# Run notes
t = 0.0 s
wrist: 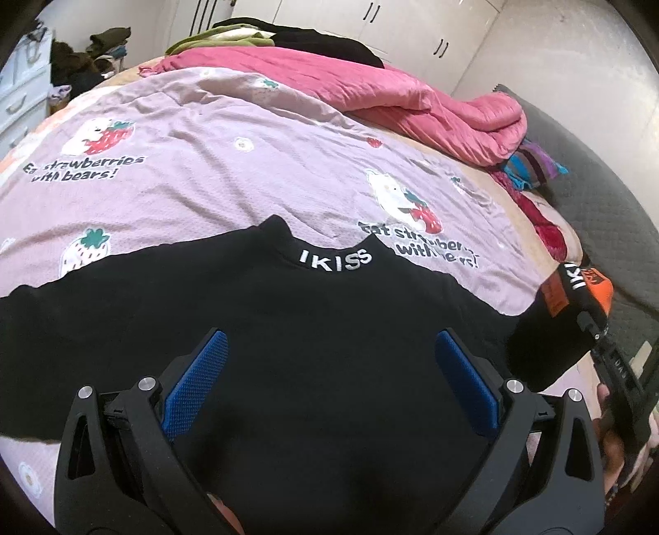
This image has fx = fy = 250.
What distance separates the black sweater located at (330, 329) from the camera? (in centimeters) 22.4 cm
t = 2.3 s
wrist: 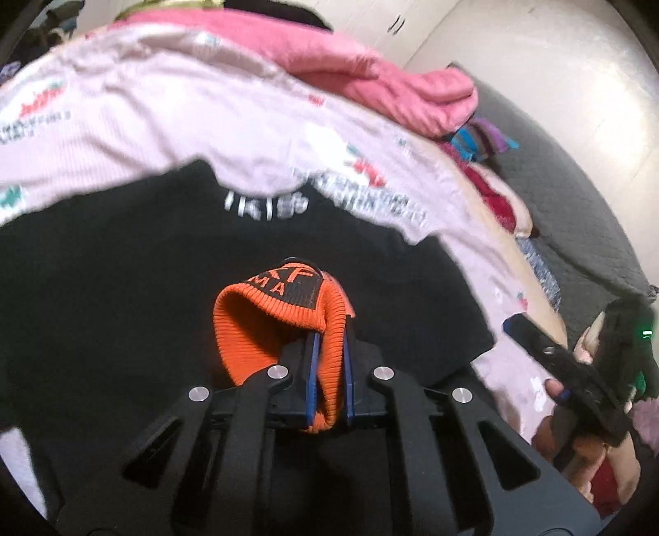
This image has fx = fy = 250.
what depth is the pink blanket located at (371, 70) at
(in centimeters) 73.8 cm
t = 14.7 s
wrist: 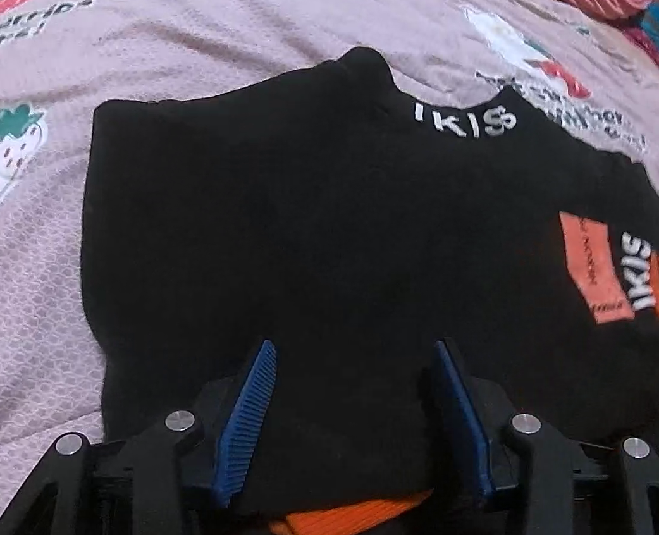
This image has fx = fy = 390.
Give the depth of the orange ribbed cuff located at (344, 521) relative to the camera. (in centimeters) 9.1 cm
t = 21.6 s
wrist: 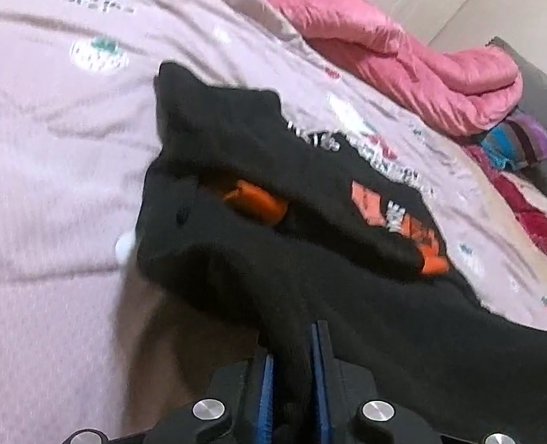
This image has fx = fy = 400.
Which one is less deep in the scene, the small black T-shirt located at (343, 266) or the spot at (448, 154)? the small black T-shirt located at (343, 266)
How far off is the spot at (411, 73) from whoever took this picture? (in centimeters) 122.2 cm
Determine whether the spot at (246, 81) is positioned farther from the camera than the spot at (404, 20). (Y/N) N
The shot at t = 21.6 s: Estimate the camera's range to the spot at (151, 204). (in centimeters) 23.7 cm
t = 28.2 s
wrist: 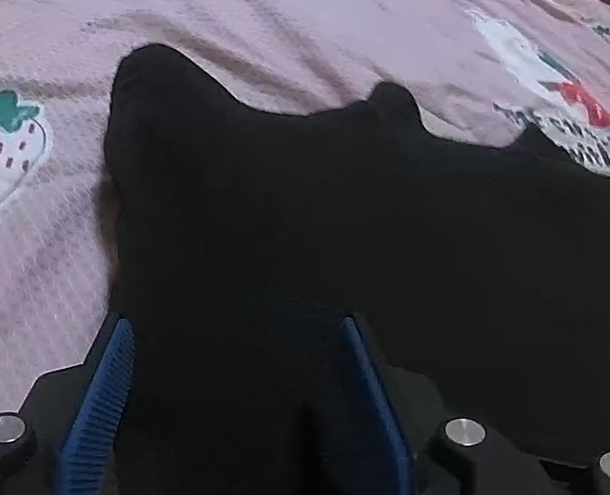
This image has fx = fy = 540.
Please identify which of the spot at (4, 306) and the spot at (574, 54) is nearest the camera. the spot at (4, 306)
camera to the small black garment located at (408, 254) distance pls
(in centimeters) 21.4 cm
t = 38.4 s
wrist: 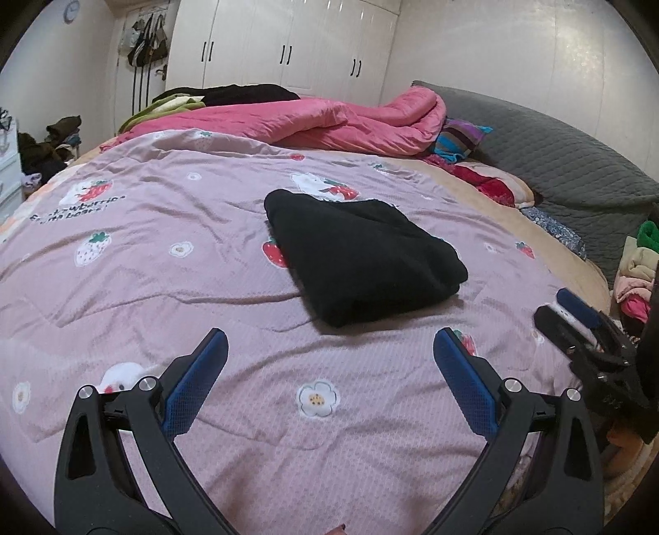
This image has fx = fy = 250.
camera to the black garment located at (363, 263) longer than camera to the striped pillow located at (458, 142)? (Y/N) N
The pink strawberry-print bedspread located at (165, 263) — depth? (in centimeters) 26.6 cm
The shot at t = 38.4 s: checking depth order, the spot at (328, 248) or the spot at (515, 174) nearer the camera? the spot at (328, 248)
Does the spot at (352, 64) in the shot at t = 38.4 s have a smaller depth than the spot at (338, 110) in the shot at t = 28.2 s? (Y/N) N
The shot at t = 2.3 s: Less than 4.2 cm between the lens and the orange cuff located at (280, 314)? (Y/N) N
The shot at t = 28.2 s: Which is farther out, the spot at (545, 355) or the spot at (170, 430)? the spot at (545, 355)
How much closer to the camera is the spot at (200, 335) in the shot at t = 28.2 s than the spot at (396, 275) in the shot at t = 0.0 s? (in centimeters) 14.7 cm
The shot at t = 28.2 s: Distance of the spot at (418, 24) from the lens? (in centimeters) 41.6 cm
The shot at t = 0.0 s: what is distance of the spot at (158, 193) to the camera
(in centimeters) 24.2 cm
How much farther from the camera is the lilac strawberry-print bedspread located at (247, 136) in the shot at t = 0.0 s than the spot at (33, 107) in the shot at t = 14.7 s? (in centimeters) 22.1 cm
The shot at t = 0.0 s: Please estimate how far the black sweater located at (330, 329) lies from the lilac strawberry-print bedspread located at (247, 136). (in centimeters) 34.1 cm
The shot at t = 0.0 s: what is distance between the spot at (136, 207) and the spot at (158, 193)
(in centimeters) 3.4 cm
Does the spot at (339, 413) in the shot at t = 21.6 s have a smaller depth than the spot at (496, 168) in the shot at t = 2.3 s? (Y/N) Y
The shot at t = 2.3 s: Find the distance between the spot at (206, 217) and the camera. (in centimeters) 18.9 cm
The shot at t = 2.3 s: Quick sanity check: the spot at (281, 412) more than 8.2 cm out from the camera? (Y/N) N
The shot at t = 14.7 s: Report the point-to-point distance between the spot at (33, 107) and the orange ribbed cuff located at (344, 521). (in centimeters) 23.7 cm
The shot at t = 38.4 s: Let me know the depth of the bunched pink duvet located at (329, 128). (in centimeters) 99.9 cm
